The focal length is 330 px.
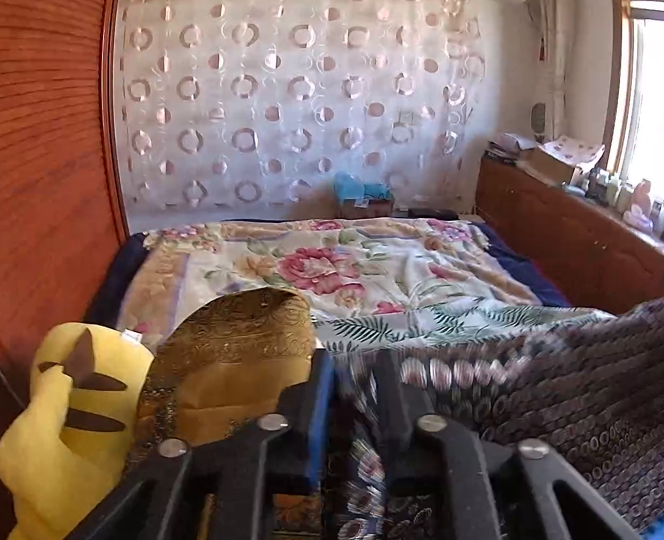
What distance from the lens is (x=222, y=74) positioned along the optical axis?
1.550 meters

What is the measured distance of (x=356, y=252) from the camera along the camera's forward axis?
1169 mm

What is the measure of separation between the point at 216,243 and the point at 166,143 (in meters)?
1.030

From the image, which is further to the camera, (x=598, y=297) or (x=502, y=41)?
(x=502, y=41)

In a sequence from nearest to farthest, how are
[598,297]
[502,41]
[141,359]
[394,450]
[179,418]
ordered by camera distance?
1. [394,450]
2. [179,418]
3. [141,359]
4. [598,297]
5. [502,41]

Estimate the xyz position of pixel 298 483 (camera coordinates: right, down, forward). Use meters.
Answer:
(-0.008, 0.046, 0.061)

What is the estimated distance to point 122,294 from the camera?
2.504 ft

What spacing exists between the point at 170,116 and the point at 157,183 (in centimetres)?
41.7

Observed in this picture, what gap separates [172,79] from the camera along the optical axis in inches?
59.04

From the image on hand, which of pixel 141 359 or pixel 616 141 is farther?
pixel 616 141

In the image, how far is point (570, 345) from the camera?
0.446 ft

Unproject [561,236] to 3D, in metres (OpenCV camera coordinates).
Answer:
(1.224, -0.189, 1.469)

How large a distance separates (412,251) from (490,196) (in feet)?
3.990

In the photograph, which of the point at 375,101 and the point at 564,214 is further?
the point at 375,101

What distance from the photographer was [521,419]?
120 mm

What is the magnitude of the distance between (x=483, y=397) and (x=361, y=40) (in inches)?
79.41

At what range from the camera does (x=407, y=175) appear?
6.673ft

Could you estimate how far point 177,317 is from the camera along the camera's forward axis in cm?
73.1

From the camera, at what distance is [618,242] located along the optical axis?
110.8 cm

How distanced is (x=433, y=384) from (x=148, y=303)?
2.653 ft

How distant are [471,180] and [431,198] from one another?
33.4 centimetres

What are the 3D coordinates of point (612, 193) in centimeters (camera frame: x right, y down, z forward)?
(154.4, -44.3, 131.2)

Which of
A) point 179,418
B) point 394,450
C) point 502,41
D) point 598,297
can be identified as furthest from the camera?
point 502,41
